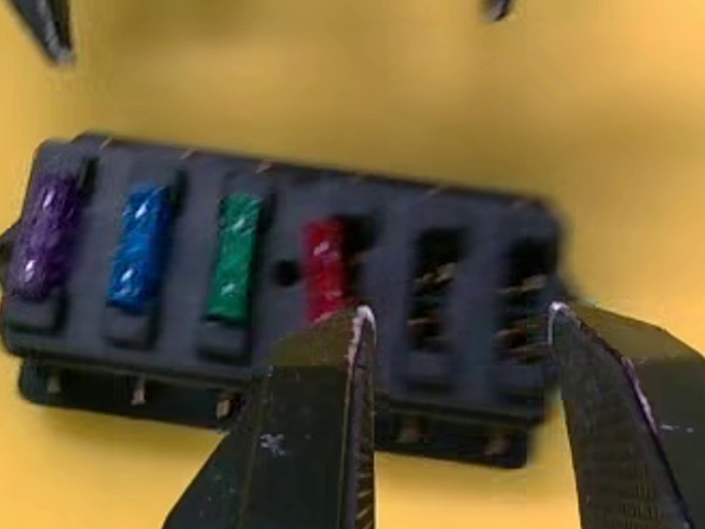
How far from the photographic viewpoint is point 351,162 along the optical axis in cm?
17.1

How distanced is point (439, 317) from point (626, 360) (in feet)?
0.211

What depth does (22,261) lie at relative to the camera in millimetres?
141

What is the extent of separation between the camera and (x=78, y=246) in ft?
0.475

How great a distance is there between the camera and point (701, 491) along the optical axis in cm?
6.3

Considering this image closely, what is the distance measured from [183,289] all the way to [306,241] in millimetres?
22

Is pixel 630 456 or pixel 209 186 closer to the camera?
pixel 630 456

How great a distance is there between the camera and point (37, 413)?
0.163 metres

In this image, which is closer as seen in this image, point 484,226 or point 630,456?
point 630,456

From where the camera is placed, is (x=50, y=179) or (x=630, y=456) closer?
(x=630, y=456)

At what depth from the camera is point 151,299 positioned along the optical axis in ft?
0.464

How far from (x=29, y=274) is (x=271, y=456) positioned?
0.286 feet

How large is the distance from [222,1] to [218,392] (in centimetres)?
8.1

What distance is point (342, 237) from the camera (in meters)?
0.143

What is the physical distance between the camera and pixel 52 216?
0.468 ft

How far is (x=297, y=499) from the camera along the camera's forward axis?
0.212 feet

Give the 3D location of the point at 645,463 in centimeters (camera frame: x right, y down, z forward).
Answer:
(2.4, 1.6, 6.6)

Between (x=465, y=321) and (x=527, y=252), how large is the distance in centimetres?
1.6

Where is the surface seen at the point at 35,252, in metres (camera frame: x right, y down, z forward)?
(-0.053, -0.002, 0.141)

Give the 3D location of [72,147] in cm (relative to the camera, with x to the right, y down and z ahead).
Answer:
(-4.9, -2.0, 14.8)
